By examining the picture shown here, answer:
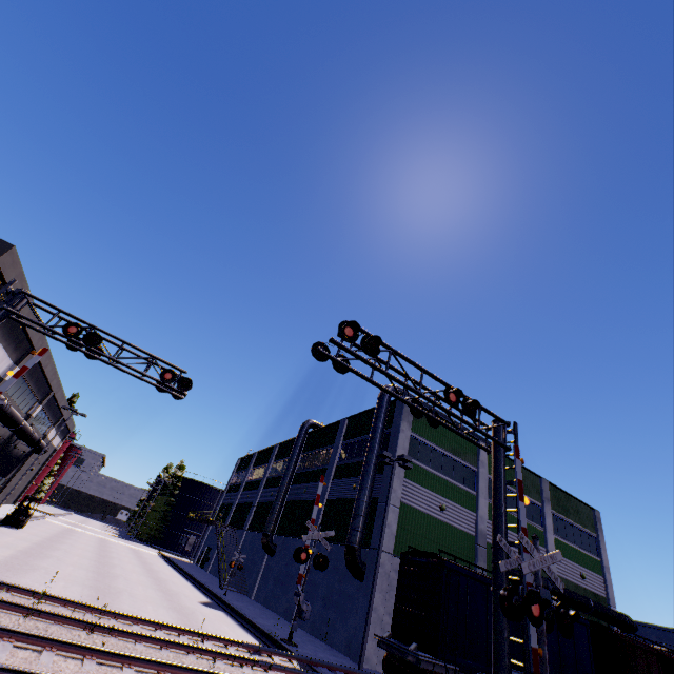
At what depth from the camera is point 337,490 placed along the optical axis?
2631 cm

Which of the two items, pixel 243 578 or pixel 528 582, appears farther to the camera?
pixel 243 578

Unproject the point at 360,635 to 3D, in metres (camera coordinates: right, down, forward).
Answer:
(1.21, 15.20, 17.16)

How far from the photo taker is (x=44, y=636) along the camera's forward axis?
24.0 feet

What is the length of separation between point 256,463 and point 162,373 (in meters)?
35.7

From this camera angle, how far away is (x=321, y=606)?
21.0 metres

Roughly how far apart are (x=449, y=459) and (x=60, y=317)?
2508 cm

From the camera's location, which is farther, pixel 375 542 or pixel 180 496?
pixel 180 496

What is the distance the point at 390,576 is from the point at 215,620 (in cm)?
939

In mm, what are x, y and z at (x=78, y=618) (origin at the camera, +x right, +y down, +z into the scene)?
(-7162, 7804, 9336)

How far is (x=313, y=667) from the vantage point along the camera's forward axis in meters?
13.0

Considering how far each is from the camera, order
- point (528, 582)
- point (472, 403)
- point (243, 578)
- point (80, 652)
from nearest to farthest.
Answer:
point (80, 652), point (528, 582), point (472, 403), point (243, 578)

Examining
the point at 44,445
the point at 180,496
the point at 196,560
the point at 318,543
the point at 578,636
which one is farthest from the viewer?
the point at 180,496

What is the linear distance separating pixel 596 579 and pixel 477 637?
22362 millimetres

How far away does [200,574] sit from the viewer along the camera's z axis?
1380 inches

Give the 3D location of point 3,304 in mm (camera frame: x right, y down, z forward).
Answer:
(-13252, -1277, 13398)

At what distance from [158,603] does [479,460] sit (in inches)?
883

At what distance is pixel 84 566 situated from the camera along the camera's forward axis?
19.7 m

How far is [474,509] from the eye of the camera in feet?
79.9

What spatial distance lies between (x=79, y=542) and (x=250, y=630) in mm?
22412

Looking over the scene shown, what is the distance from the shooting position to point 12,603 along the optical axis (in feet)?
28.9

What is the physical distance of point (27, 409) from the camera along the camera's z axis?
29.7 metres

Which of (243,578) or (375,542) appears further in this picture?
(243,578)
